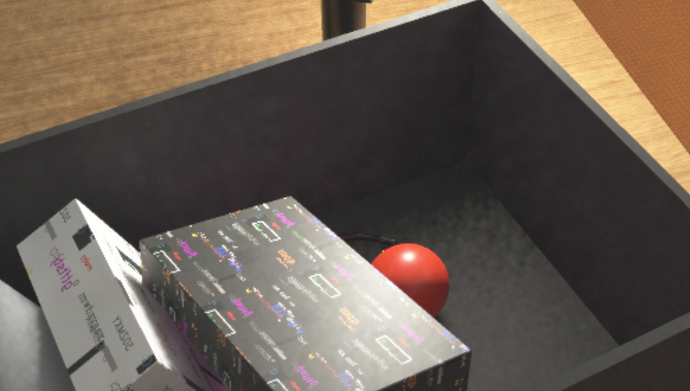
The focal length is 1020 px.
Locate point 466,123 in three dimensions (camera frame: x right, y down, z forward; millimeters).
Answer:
(129, -77, 1074)

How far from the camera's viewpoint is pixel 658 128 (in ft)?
3.771

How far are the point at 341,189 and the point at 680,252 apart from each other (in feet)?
1.222

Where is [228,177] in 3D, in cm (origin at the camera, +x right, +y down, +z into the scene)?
(-10.9, -1.7, 96.4)

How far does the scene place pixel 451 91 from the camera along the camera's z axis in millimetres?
1028

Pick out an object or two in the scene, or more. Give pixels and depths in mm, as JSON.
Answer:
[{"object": "box", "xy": [303, 329], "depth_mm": 699}]

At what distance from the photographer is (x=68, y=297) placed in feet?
2.482

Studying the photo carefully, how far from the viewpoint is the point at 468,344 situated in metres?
0.951

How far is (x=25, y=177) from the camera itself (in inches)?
33.63

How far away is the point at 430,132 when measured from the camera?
105.7 cm

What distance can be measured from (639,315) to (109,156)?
0.482 metres

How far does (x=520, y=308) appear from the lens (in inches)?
38.50

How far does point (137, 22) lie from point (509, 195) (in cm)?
54.6

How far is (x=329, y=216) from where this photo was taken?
1063 millimetres

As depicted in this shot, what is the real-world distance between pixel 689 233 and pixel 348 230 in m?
0.376
